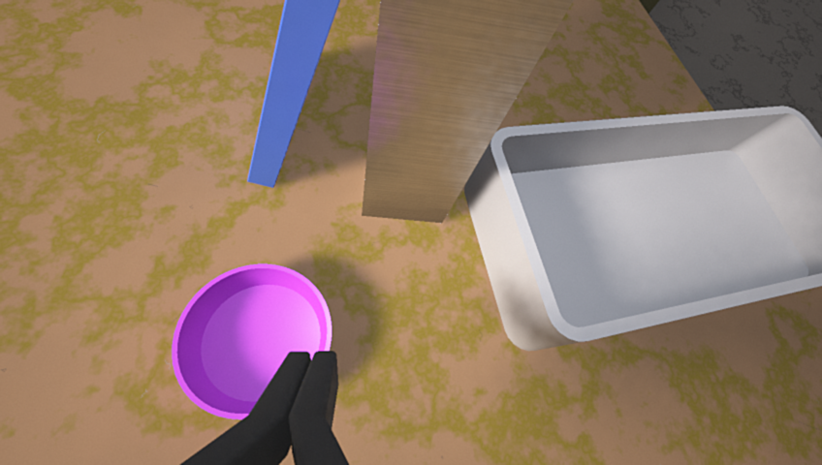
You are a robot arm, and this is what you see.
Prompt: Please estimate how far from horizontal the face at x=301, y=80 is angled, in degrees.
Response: 90 degrees

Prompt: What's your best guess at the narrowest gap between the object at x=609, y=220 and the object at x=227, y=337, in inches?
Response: 3.7 in

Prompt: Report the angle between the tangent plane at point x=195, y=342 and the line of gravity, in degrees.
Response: 19 degrees

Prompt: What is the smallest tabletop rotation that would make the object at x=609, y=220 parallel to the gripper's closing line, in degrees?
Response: 12 degrees

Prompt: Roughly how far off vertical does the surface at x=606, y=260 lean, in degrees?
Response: 90 degrees

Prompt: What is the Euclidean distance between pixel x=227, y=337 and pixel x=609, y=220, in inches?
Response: 9.4 in

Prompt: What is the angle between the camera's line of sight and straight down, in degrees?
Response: 24 degrees

